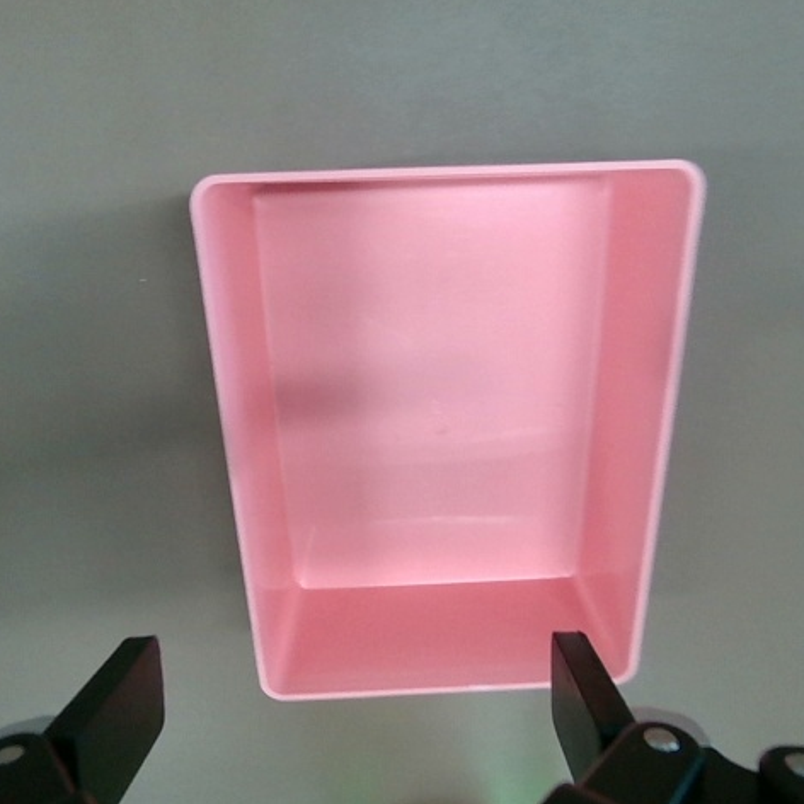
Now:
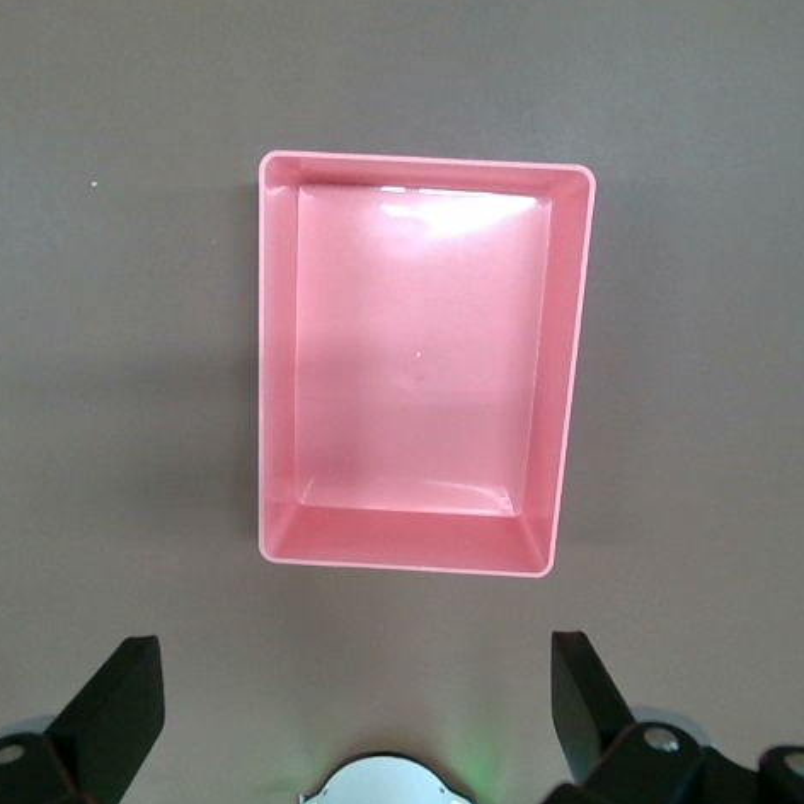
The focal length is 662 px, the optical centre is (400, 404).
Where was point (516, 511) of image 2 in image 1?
[571, 570]
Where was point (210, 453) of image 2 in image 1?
[182, 541]
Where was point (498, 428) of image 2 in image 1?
[544, 479]
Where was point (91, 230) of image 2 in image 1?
out of view
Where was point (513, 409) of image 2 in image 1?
[563, 456]
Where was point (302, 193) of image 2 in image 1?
[259, 202]
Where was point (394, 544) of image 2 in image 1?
[429, 644]
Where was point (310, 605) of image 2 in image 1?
hidden
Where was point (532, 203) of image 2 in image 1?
[583, 194]
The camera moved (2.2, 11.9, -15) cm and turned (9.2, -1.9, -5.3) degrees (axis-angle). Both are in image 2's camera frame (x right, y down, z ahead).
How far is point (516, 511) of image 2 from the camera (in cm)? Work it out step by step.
In image 1: (571, 570)
Lens distortion: small
Without the rotation = (571, 570) rotated by (-9.2, 1.9, 5.3) degrees = (583, 708)
Parallax in y = 708 - 511 = 197 px
Pixels from centre = 708 - 404 = 304 px
Depth = (focal length * move down - pixels from centre * move ahead) / parallax = (662 * 11.9 - 304 * (-15)) / 197 = (7877.8 - (-4560)) / 197 = 12437.8 / 197 = 63.1 cm
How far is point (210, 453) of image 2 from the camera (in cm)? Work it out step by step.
In image 1: (182, 541)
Lens distortion: small
Without the rotation = (182, 541) rotated by (-9.2, 1.9, 5.3) degrees = (180, 633)
Parallax in y = 633 - 453 = 180 px
Pixels from centre = 633 - 404 = 229 px
Depth = (focal length * move down - pixels from centre * move ahead) / parallax = (662 * 11.9 - 229 * (-15)) / 180 = (7877.8 - (-3435)) / 180 = 11312.8 / 180 = 62.8 cm
